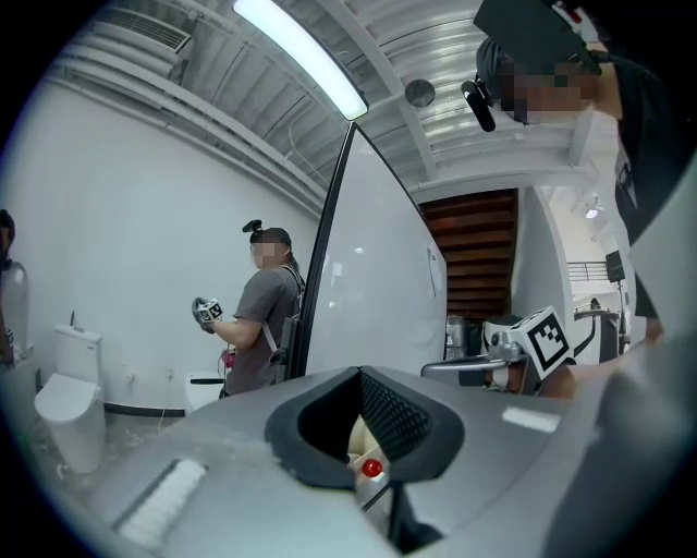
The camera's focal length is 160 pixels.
between the point at (214,252) and the point at (411,165) which is further from camera Answer: The point at (411,165) is the farther one.
Tell which is farther away: the point at (384,341) or the point at (431,302). Answer: Farther: the point at (431,302)
How far is the point at (406,240) from me, looking through this camera? Report lengths in inches. Answer: About 23.0 in from the camera.
How long would a straight line from the point at (406,240) to the point at (431,302) be? Report lengths in inches. Answer: It comes to 15.6 in.
From this vantage point, how far off is the point at (319,332)? Report lengths in inches. Answer: I'd say 10.5 in.
